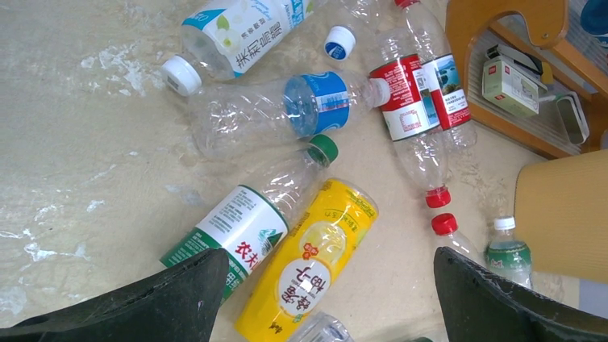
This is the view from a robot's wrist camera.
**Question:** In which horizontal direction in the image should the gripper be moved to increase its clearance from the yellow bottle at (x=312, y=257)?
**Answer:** right

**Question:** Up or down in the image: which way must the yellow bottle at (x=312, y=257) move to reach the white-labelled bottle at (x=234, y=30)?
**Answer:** up

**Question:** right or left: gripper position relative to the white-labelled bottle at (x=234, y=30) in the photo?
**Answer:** right

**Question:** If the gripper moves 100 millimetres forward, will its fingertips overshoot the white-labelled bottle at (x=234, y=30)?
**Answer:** nope

